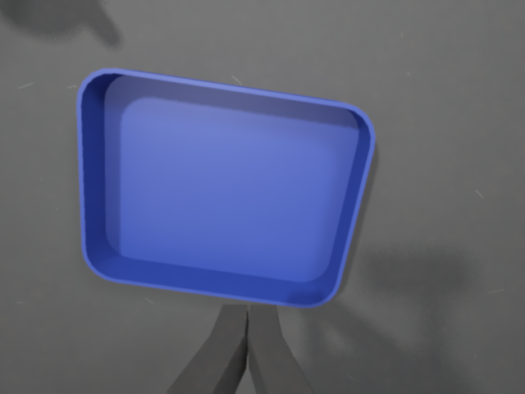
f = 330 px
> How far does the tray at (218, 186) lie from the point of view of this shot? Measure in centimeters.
The tray at (218, 186) sits about 21 cm away.
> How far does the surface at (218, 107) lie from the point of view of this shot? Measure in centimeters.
The surface at (218, 107) sits about 19 cm away.
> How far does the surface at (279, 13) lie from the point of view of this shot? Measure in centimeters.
The surface at (279, 13) sits about 18 cm away.
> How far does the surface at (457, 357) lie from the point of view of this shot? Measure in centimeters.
The surface at (457, 357) sits about 25 cm away.
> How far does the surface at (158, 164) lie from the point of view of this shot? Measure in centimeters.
The surface at (158, 164) sits about 20 cm away.
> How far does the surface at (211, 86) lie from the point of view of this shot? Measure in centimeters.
The surface at (211, 86) sits about 17 cm away.
